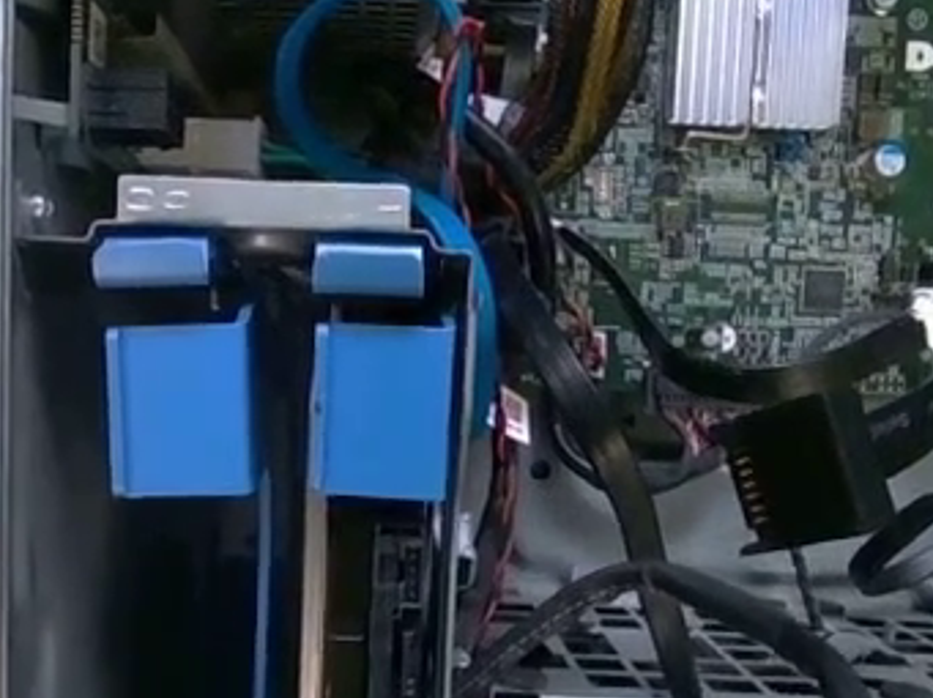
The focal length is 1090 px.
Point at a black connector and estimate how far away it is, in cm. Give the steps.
Location: (789, 488)
Edges: (785, 404), (827, 540)
Span in the image = √((827 − 785)² + (540 − 404)²) = 142 px
Actual span ≈ 1.4 cm
Distance = focal length × actual span ÷ span in the image = 1090 × 1.4 ÷ 142 = 10.7 cm
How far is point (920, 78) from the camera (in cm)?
28.6
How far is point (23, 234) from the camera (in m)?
0.159
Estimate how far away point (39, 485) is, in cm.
18.0
